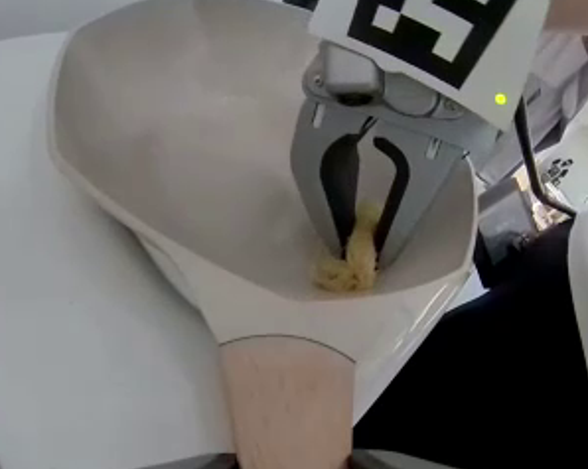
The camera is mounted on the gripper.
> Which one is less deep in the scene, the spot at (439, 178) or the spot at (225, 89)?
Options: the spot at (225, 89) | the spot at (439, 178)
the spot at (439, 178)
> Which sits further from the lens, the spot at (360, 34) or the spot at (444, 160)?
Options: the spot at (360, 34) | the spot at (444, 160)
the spot at (444, 160)
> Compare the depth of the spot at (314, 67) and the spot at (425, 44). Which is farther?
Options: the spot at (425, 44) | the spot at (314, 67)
the spot at (314, 67)
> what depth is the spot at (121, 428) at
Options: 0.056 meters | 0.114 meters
0.114 meters
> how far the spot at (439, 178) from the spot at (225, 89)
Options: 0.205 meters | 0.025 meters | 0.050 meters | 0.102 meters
0.205 meters
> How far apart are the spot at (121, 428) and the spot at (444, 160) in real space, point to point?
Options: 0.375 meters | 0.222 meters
0.222 meters
